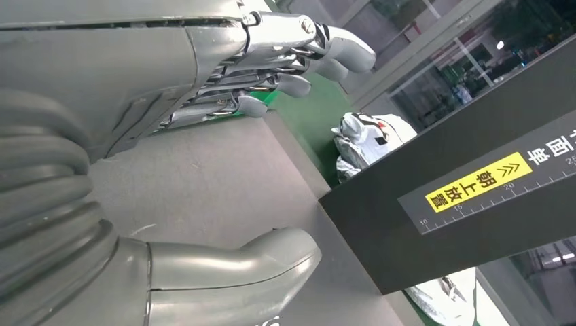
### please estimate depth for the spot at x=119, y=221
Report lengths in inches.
About 8 in.

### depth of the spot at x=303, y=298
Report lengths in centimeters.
29 cm from the camera.

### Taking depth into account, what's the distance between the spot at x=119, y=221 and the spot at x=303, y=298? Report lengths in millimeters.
Close to 184 mm.

